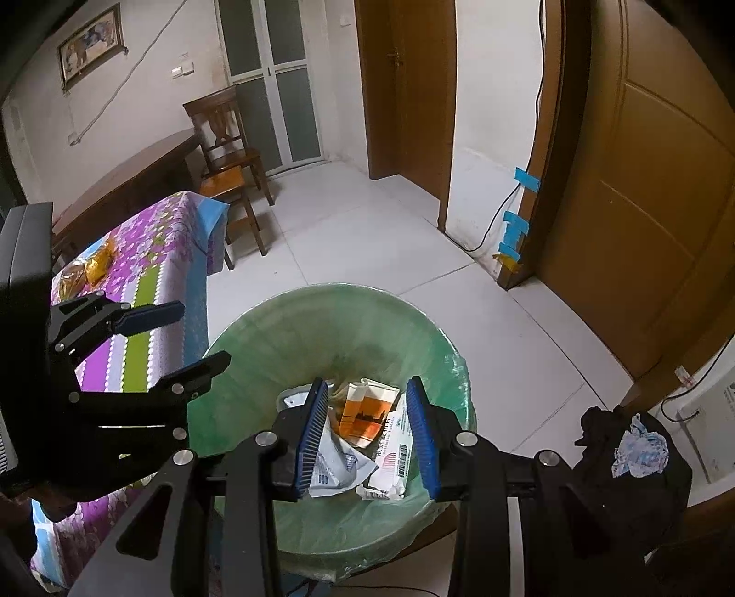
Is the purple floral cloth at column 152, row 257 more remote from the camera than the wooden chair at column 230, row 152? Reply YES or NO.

NO

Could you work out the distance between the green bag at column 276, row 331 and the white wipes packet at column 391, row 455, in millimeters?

187 millimeters

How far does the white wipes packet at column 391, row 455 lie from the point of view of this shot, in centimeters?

28.6 centimeters

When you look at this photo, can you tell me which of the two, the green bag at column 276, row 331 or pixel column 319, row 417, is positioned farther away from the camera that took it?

the green bag at column 276, row 331

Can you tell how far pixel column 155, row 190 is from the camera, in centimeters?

120.1 centimeters

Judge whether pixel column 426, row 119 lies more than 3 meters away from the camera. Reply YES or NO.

NO

